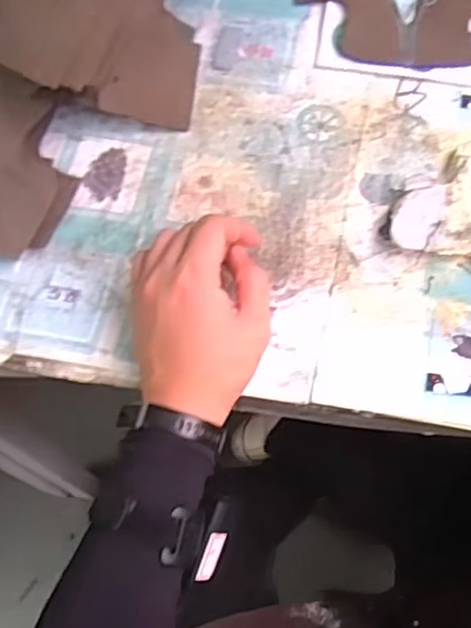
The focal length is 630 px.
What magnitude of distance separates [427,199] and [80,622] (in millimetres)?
373

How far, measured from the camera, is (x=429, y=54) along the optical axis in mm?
565

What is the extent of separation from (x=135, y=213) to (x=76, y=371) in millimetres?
135

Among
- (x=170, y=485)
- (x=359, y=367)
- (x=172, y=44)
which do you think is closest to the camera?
(x=170, y=485)

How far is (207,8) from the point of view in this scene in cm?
62.4

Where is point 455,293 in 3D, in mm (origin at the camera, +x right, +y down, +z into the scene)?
(161, -14, 456)

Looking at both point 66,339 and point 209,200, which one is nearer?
point 66,339

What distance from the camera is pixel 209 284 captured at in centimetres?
40.2

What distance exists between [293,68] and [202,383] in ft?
1.014

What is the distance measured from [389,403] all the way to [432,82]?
0.953ft

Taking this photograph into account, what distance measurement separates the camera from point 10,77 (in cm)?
56.6

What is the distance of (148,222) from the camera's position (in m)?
0.517

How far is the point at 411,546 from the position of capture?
0.692 metres

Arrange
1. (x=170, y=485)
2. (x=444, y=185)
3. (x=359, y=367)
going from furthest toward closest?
(x=444, y=185), (x=359, y=367), (x=170, y=485)

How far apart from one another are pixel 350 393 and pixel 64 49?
12.59 inches

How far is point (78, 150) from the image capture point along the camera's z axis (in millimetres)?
556

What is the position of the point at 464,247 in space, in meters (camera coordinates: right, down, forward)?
(0.167, -0.046, 0.457)

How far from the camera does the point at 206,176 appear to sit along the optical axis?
534mm

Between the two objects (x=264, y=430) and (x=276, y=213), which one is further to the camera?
(x=264, y=430)

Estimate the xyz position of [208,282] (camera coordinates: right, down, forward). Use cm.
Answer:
(-1.4, -1.6, 40.2)

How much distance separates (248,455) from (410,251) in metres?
0.620

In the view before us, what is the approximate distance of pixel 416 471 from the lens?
0.722 metres
